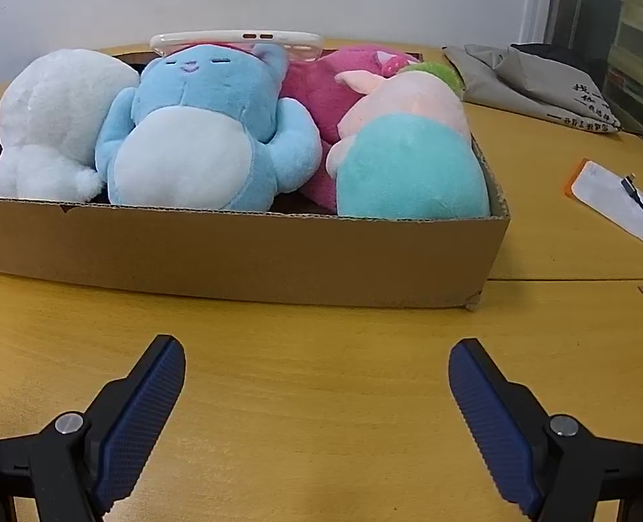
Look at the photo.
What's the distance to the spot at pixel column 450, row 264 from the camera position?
9 inches
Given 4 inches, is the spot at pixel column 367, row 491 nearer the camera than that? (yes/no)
no
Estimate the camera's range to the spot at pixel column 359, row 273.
10 inches
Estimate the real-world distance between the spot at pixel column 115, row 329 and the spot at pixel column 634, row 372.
14 inches
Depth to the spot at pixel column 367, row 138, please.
10 inches
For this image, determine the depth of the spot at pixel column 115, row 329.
9 inches
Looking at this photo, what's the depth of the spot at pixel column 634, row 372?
9 inches
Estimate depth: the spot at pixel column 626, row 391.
8 inches
